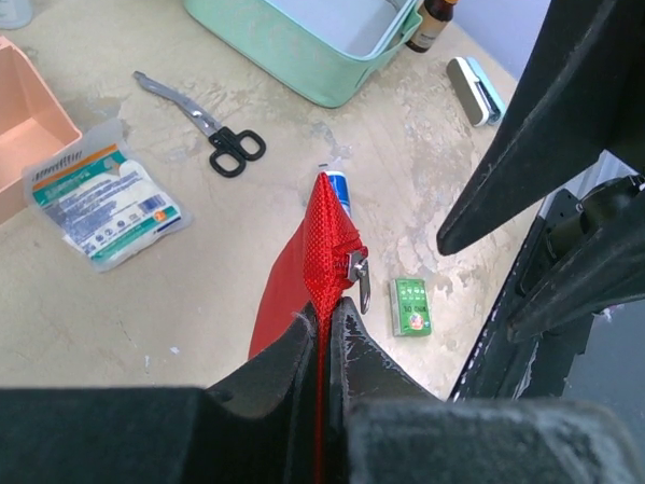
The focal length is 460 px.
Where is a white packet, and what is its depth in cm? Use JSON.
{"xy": [92, 190], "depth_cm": 38.8}
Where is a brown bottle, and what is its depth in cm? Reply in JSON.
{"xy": [436, 10], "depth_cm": 59.7}
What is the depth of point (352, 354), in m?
0.097
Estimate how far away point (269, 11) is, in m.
0.459
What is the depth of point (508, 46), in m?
0.752
